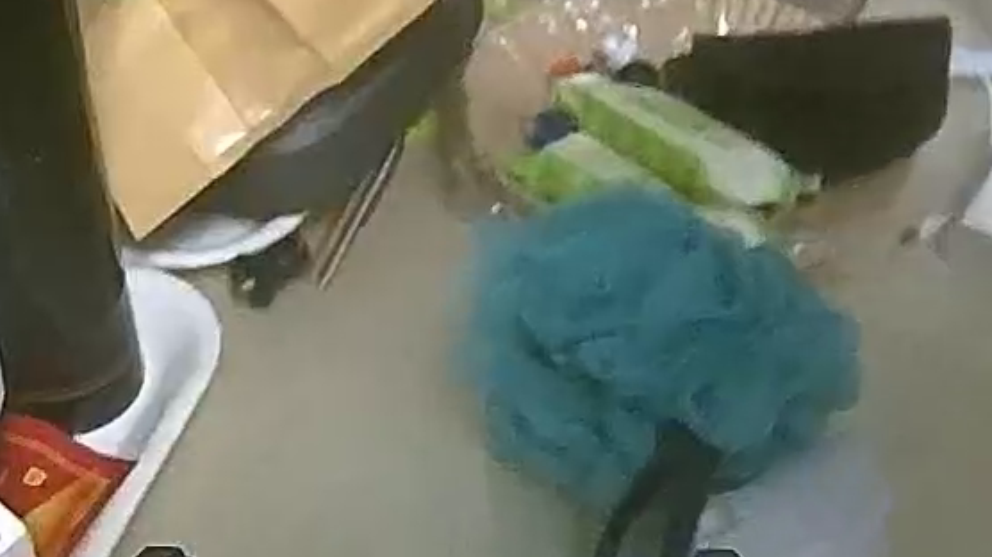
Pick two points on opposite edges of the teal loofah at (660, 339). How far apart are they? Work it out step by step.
Real span ≈ 12.4 cm
Endpoints: (469, 375), (832, 308)
Apparent span = √((832 − 469)² + (375 − 308)²) = 369 px
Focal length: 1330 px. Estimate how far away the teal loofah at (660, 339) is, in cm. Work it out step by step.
Depth = focal length × real span ÷ apparent span = 1330 × 12.4 ÷ 369 = 44.7 cm
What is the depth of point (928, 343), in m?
0.526
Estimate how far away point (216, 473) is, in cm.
47.9
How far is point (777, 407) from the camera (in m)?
0.404
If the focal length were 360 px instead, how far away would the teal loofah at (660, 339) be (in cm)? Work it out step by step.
Depth = focal length × real span ÷ apparent span = 360 × 12.4 ÷ 369 = 12.1 cm
